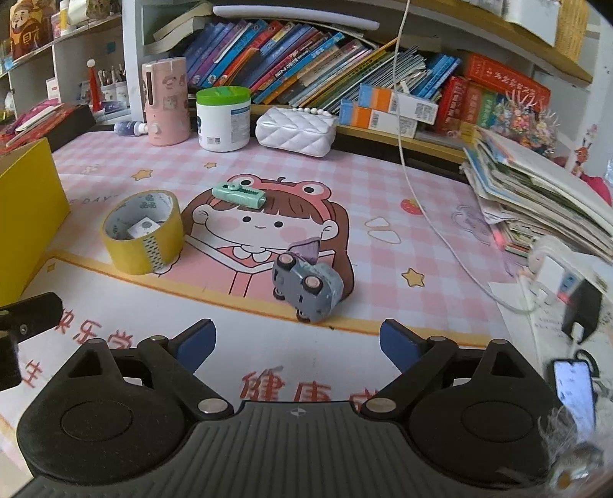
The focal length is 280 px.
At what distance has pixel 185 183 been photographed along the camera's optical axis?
37.3 cm

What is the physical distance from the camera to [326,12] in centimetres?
37.8

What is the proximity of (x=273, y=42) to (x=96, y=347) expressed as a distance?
0.588m

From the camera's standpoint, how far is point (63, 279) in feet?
0.762

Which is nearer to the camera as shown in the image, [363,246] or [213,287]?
[213,287]

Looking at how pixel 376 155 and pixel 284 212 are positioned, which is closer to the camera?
pixel 284 212

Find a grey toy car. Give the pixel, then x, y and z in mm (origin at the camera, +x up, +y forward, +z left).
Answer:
[306,289], at (-25, 210, -8)

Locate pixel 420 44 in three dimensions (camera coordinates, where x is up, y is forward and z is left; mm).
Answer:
(421, 419, -251)

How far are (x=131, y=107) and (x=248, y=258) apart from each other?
514 millimetres

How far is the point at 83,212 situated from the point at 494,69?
765 millimetres

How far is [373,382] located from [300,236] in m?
0.170

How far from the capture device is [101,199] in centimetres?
33.8

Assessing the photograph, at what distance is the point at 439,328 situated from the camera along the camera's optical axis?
0.233 m

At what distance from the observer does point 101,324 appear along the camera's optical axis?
20.6cm

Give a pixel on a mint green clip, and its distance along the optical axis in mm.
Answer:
[240,195], 333 mm

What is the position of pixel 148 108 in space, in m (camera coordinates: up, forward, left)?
(0.263, 0.418, 0.265)

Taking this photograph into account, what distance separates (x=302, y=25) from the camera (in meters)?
0.421

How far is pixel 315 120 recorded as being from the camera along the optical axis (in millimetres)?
429

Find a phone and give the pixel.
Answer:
(575,390)

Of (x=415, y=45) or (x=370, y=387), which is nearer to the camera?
(x=370, y=387)
